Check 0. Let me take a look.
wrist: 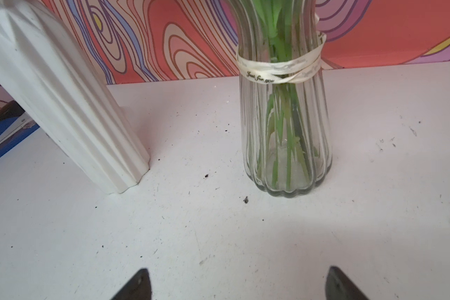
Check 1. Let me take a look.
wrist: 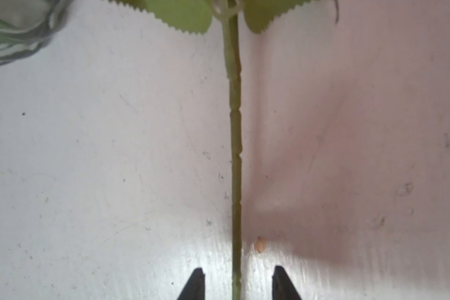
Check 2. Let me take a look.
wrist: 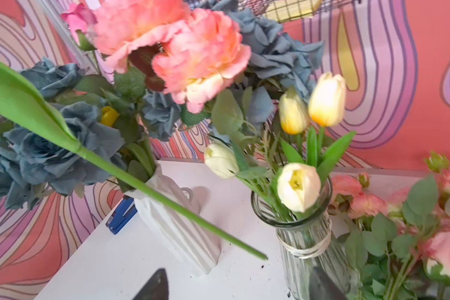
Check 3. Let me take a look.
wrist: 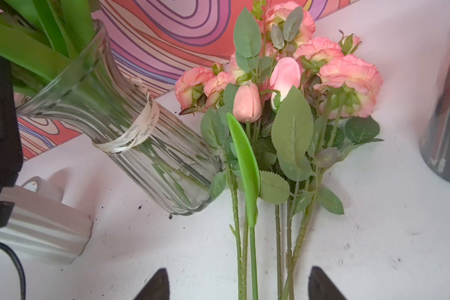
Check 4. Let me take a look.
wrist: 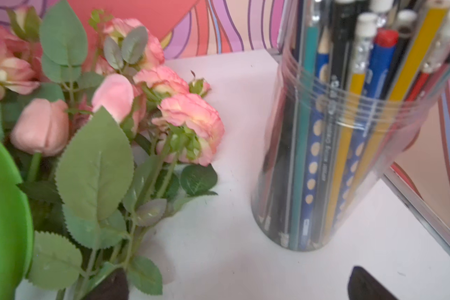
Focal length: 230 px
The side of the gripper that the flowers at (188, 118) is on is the left.
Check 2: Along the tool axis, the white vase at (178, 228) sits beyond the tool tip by 24.7 cm.
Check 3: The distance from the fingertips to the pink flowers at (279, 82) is 23.0 cm.
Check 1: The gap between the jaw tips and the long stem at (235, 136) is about 5.6 cm.
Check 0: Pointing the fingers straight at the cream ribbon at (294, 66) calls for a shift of 4.0 cm right and 5.8 cm up.
